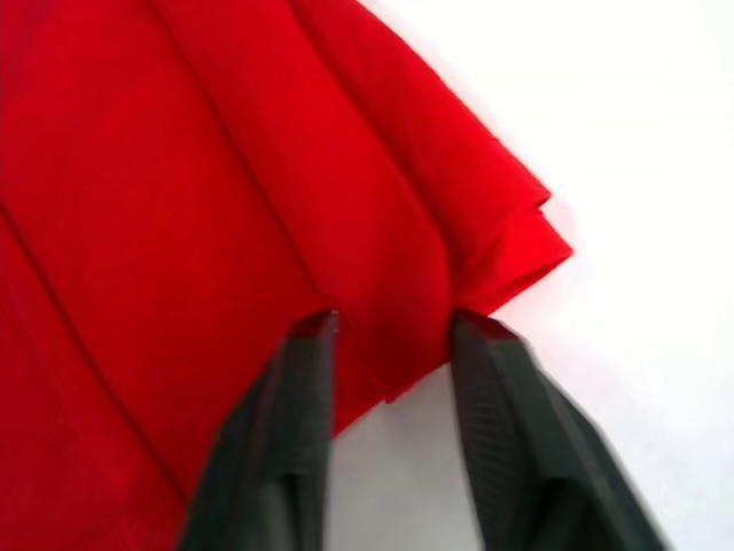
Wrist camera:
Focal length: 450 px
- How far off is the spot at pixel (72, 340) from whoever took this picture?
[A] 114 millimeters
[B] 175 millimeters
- A
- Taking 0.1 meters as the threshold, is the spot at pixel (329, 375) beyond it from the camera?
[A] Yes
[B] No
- B
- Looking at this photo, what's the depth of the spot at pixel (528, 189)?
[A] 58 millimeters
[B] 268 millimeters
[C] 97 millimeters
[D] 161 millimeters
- C
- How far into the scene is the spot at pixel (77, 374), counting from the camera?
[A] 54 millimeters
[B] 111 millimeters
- B
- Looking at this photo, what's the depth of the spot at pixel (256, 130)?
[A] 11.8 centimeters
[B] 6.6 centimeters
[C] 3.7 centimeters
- A
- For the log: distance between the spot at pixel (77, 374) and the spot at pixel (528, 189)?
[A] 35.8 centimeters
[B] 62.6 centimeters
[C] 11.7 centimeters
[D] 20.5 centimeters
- C
